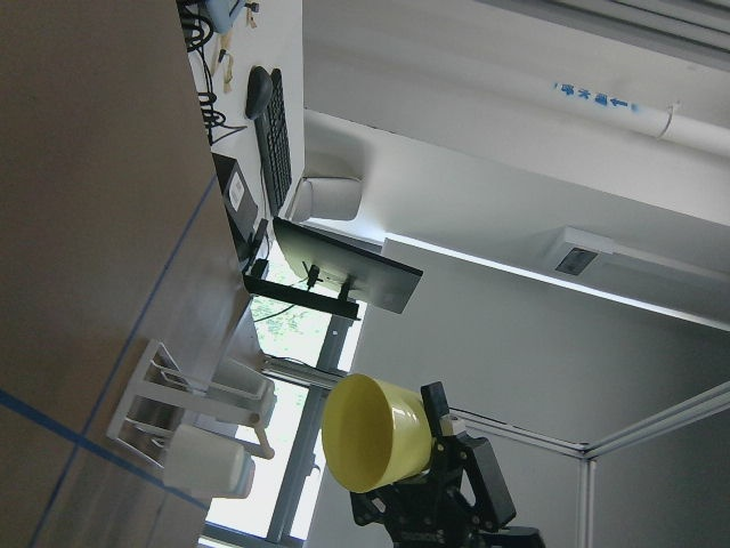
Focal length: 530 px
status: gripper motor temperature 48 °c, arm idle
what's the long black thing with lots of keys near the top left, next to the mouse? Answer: a computer keyboard
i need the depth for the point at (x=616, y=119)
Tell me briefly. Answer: I'd estimate 234.4 centimeters.
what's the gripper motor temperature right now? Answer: 48 °c
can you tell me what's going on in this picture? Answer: a black gripper is holding a yellow cup in a room seen sideways, with white cups on a rack, a desk with computer gear, and bright windows behind.
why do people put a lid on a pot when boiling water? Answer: it keeps the heat in so the water boils faster.
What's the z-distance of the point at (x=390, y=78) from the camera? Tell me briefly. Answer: 244.7 centimeters, roughly.
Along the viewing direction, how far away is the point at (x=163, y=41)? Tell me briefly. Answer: It's roughly 54.3 centimeters from the lens.
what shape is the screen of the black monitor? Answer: it's a flat rectangle.
